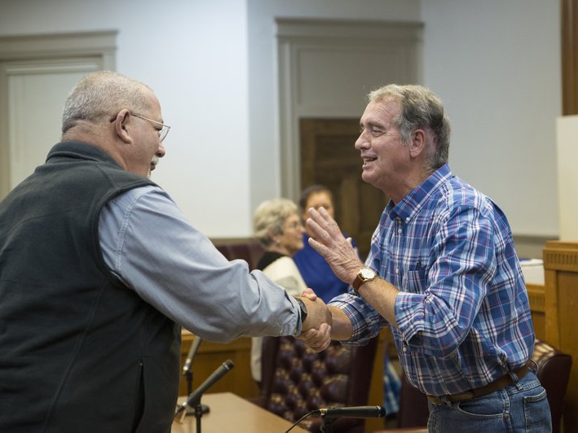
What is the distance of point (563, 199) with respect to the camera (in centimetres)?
426

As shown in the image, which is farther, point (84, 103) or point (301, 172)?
point (301, 172)

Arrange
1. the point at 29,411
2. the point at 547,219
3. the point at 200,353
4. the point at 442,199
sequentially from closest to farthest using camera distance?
the point at 29,411 → the point at 442,199 → the point at 200,353 → the point at 547,219

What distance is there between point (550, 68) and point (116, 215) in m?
5.29

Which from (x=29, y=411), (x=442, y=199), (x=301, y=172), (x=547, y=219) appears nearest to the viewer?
(x=29, y=411)

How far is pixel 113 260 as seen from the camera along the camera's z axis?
164cm

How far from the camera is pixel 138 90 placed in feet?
6.18

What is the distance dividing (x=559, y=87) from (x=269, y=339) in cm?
375

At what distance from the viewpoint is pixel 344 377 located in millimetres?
3247

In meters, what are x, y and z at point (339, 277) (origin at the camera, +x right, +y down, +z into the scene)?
(0.13, 0.16, 2.02)

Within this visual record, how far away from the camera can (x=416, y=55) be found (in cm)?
767

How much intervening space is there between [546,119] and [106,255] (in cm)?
530

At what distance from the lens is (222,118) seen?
7262 mm

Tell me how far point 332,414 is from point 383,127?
772 millimetres

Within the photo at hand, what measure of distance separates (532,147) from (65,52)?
4.26m

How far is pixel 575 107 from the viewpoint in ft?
18.9

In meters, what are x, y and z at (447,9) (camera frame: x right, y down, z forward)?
(1.48, -1.94, 7.40)

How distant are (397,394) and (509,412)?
3309 mm

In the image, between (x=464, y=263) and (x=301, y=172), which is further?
(x=301, y=172)

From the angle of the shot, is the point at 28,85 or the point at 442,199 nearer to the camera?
the point at 442,199

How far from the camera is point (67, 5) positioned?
7.27 m

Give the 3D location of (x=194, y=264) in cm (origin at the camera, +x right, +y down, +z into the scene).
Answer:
(-20, 10, 169)

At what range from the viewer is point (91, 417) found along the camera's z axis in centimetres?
161
